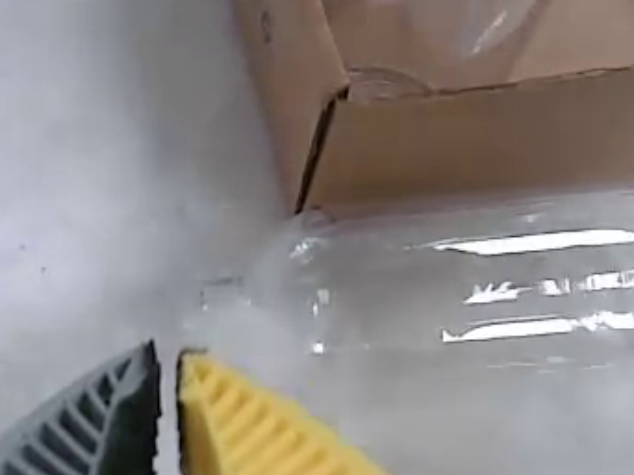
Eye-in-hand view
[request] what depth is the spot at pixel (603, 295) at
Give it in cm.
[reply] 20.2 cm
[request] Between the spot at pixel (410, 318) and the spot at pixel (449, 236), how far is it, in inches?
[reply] 0.9 in
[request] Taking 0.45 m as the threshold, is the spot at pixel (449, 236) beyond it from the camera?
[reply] no
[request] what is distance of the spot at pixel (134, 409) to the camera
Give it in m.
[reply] 0.115 m
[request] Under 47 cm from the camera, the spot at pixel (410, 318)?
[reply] yes
